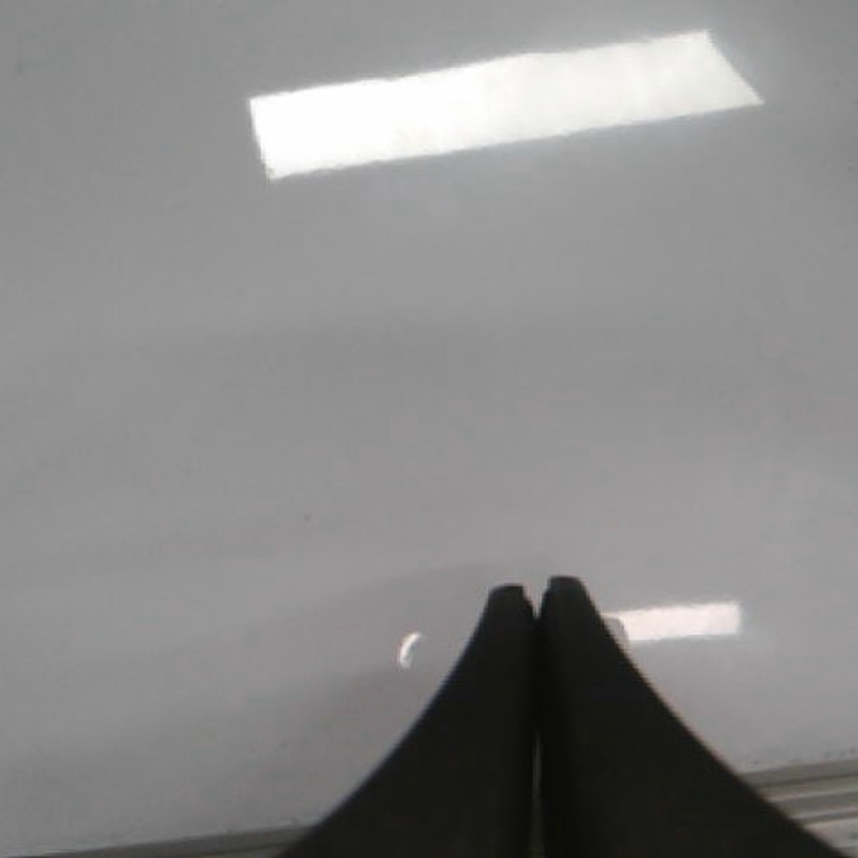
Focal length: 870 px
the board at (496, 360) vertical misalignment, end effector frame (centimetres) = 2.7 up
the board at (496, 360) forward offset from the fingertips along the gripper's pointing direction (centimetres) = 4.4
